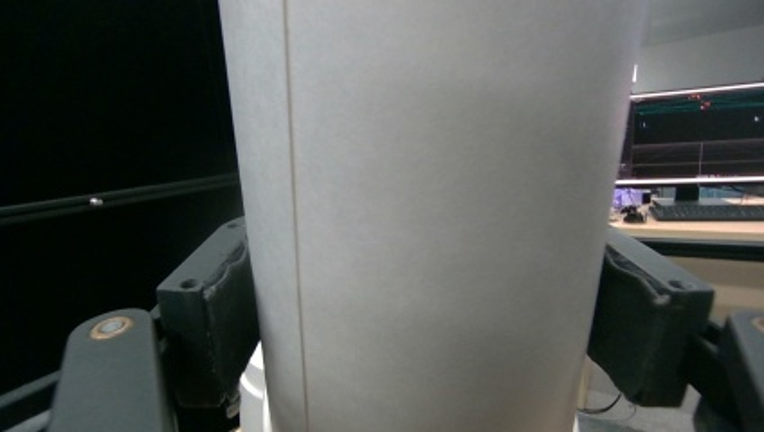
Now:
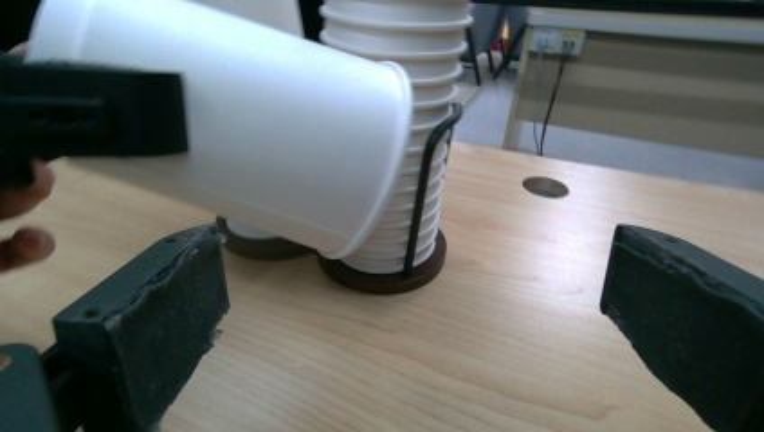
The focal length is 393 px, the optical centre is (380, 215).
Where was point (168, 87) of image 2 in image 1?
moved
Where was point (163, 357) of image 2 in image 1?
on the gripper
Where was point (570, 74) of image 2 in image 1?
hidden
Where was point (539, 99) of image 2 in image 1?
hidden
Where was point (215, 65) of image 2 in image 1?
out of view
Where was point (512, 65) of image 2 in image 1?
hidden
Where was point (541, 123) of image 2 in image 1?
hidden
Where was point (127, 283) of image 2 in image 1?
on the gripper
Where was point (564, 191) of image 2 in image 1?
out of view
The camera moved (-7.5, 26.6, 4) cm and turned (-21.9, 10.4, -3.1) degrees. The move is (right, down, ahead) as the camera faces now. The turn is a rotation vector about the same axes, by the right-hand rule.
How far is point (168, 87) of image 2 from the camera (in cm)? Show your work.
Match in image 1: it moved, so can't triangulate
Depth ≈ 10.7 cm
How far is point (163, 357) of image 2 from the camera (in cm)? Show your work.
Match in image 1: it moves with the camera, so can't triangulate
Depth ≈ 6.5 cm
